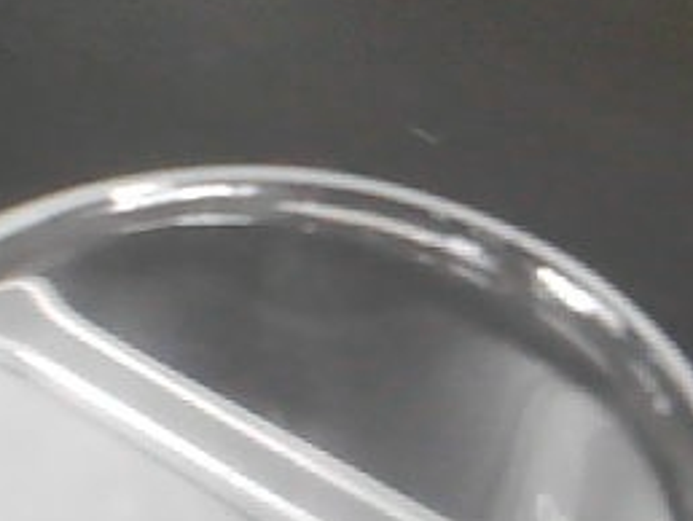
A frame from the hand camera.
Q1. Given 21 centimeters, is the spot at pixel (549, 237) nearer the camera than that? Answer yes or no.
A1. No

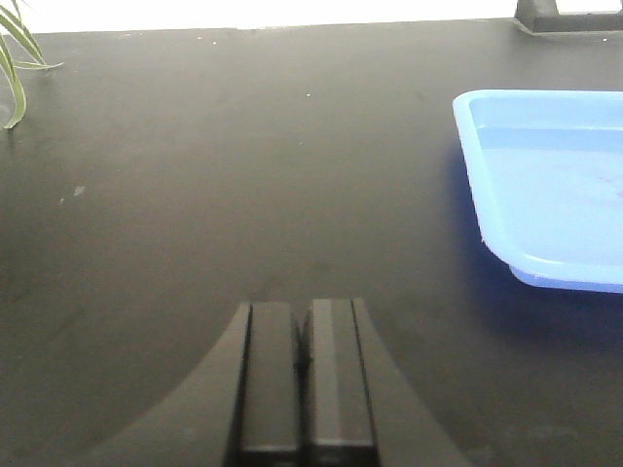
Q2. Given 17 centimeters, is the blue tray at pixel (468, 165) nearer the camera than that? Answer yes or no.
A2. No

